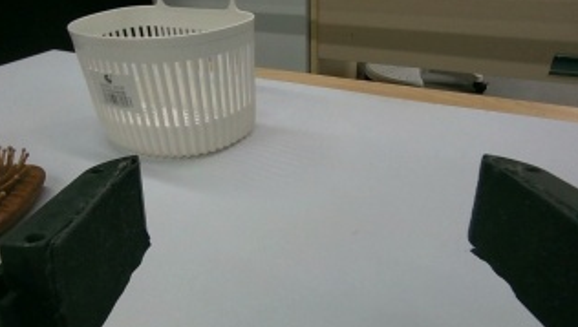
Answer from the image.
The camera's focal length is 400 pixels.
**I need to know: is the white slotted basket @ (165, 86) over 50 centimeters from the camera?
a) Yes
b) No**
b

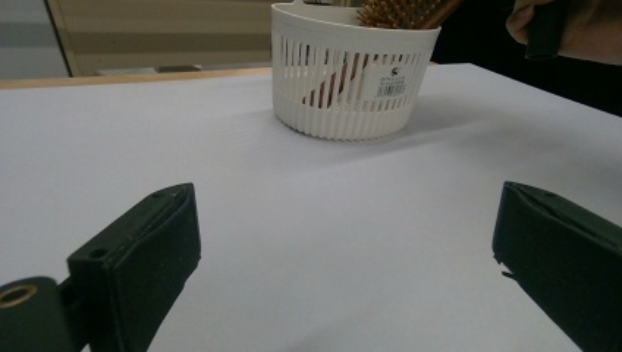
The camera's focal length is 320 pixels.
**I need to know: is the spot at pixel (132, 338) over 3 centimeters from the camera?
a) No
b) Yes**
b

